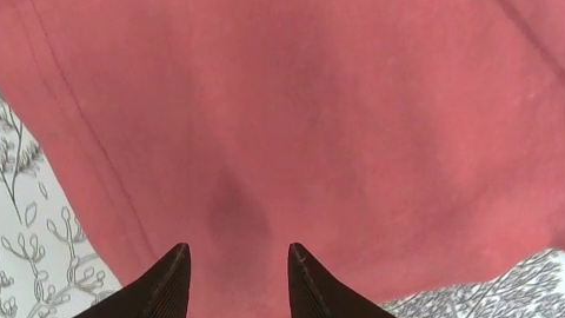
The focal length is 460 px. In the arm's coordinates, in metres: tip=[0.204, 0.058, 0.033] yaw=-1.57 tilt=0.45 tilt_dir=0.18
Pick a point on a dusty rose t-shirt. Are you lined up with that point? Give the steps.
Dusty rose t-shirt: pixel (373, 84)
Spot straight below the gripper: (243, 218)
Offset right in the picture: about 0.041 m
Offset up in the picture: about 0.050 m
Picture right, in the arm's axes = (cos(yaw), sin(yaw)) = (cos(-1.57), sin(-1.57)) = (0.001, -1.000)
Picture up, in the arm's axes = (-sin(yaw), cos(yaw)) = (1.000, 0.001)
Move = offset right * picture right + offset up * picture up = 0.041 * (0.001, -1.000) + 0.050 * (1.000, 0.001) = (0.050, -0.041) m
Target = tip + move = (0.204, 0.058) + (0.050, -0.041) = (0.254, 0.017) m
Distance to move = sqrt(0.050^2 + (-0.041)^2) = 0.065 m
Lined up (within 0.02 m)? 0.065 >= 0.02, so no
